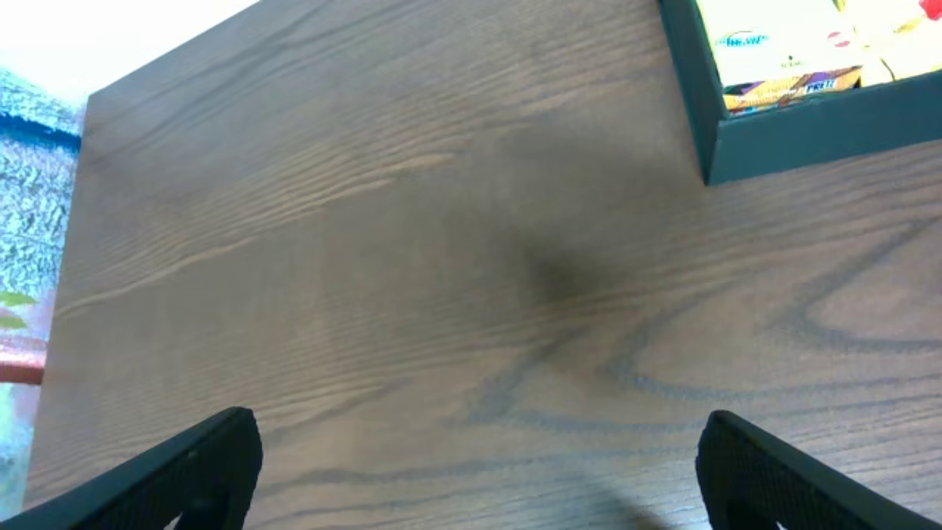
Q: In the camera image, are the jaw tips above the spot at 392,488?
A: Yes.
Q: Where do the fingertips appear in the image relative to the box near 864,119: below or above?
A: Below.
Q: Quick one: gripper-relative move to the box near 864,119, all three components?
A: 22.9 centimetres right, 2.7 centimetres up, 21.8 centimetres forward.
